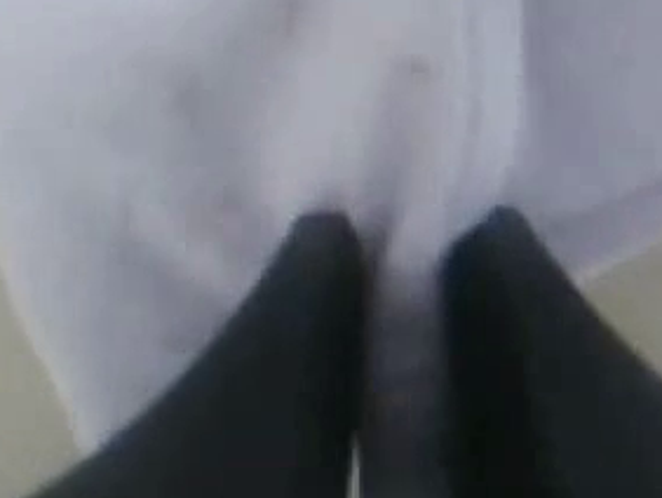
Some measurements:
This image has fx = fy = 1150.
Input: Could you check if pixel <435, 88> is closer to the camera than 7 cm? Return JSON.
Output: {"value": false}
Input: Give the depth of pixel <19, 118> relative to the camera. Report lengths in centimeters. Roughly is fine. Return JSON.
Output: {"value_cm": 13}
Input: Could you estimate how far pixel <616, 175> is from the camera, in centimeters? Roughly is fine. Return JSON.
Output: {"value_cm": 14}
Input: For this image, determine the depth of pixel <170, 172>. Report lengths in centimeters. Roughly is fine. Return JSON.
Output: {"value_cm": 13}
